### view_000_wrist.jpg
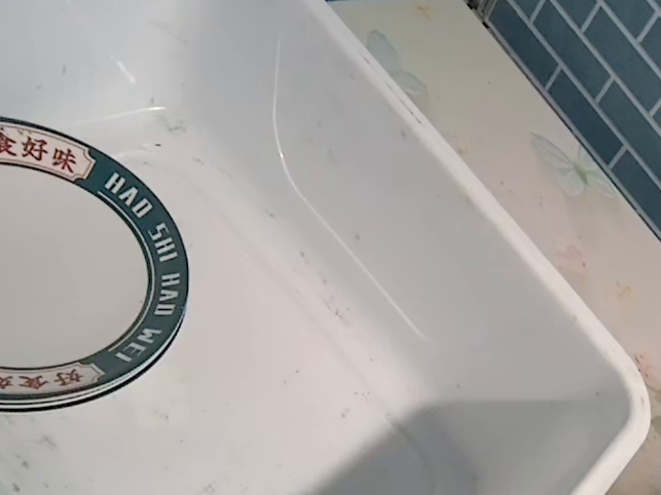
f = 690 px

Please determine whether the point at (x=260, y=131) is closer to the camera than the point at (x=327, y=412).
No.
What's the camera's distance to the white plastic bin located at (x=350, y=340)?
509 millimeters.
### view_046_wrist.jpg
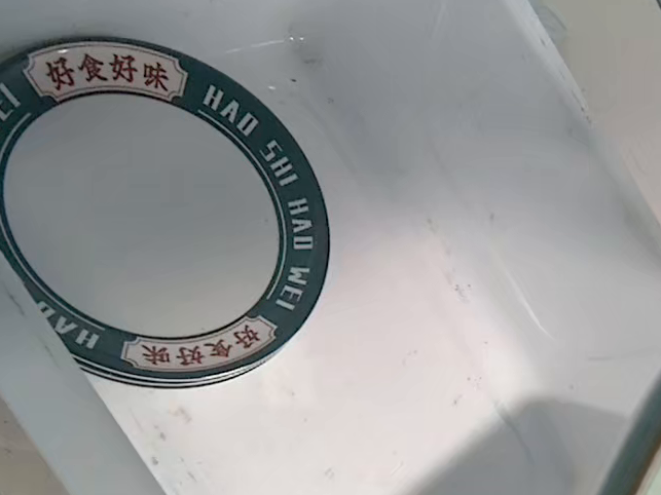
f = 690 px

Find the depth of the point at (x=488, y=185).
456 millimeters.
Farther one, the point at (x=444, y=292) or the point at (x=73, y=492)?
The point at (x=444, y=292).
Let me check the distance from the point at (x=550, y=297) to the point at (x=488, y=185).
79 millimeters.
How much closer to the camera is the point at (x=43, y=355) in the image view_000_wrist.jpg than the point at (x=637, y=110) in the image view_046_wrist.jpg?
244 millimeters.
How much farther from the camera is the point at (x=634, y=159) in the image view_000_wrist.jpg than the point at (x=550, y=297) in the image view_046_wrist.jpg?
391 millimeters.
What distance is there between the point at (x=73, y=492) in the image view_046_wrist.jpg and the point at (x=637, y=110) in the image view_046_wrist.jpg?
604 millimeters.
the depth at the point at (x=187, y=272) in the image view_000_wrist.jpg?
462 millimeters.
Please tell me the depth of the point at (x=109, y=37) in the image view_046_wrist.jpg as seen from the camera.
436 millimeters.
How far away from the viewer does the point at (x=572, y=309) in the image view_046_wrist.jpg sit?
426 millimeters.
